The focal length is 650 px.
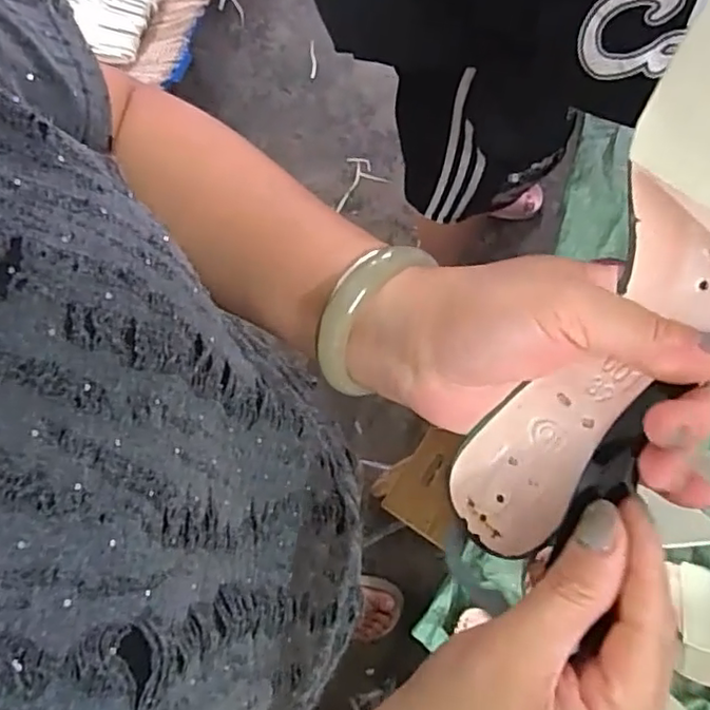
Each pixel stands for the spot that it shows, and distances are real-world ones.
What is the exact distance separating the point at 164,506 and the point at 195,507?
1.8 centimetres

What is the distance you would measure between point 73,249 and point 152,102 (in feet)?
0.576

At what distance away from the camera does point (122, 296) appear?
0.663 feet

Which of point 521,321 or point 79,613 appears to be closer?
point 79,613

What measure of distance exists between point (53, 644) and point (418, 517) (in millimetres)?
792

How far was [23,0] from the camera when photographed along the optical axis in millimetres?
285

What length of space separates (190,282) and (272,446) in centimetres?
9.6

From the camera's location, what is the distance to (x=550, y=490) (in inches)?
10.01

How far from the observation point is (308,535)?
338mm

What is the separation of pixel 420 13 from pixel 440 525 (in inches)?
25.50

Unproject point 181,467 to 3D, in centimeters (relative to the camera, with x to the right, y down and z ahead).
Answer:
(-5.9, 3.8, 22.4)

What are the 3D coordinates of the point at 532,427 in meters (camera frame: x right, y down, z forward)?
(0.071, 0.028, 0.255)

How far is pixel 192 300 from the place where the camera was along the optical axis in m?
0.231

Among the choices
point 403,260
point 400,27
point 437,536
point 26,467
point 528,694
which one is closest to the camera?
point 26,467

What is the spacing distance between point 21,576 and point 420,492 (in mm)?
797

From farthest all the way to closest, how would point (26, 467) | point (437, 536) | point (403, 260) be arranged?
point (437, 536) → point (403, 260) → point (26, 467)

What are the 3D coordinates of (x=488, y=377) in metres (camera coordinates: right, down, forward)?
(0.050, 0.008, 0.237)

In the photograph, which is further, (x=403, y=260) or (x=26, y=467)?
(x=403, y=260)

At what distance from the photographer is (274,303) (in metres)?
0.290

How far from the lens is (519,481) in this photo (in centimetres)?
26.2

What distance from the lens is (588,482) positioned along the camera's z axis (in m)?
0.239

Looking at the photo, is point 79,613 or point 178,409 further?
point 178,409

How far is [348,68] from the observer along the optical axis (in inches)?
62.80
